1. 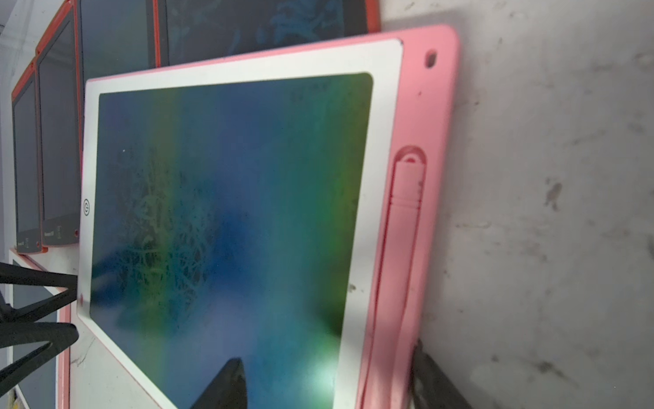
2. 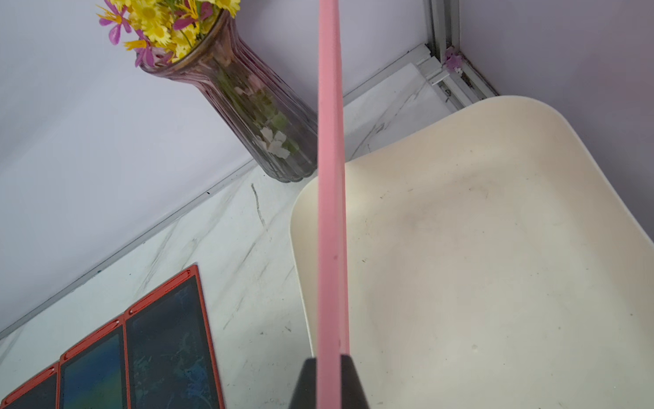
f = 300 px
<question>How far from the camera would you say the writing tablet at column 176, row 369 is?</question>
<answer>38.9 cm.</answer>
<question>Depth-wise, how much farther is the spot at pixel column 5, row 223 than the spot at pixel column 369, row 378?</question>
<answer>11.2 cm.</answer>
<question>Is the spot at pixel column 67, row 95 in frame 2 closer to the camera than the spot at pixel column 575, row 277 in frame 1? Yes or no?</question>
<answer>No.</answer>
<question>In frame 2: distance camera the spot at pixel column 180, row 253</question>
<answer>45.6 cm.</answer>
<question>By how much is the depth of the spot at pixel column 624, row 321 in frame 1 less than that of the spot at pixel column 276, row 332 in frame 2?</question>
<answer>28.4 cm.</answer>
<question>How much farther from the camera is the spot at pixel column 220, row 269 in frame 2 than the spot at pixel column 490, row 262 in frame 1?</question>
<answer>33.1 cm.</answer>
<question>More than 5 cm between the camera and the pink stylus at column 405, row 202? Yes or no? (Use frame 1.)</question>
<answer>Yes.</answer>
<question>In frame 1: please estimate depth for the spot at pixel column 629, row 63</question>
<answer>7.0 cm.</answer>
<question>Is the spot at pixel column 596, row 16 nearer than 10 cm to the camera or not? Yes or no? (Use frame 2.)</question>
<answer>No.</answer>
